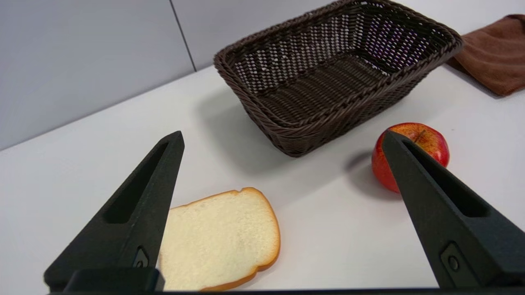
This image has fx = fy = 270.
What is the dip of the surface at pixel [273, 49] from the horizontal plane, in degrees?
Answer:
84°
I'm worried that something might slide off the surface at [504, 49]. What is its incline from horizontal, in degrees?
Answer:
6°
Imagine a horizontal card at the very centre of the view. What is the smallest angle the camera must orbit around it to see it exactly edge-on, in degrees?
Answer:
50°
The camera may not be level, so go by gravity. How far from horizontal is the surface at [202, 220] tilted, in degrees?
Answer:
1°
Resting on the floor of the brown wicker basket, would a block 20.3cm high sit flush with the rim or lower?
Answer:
no
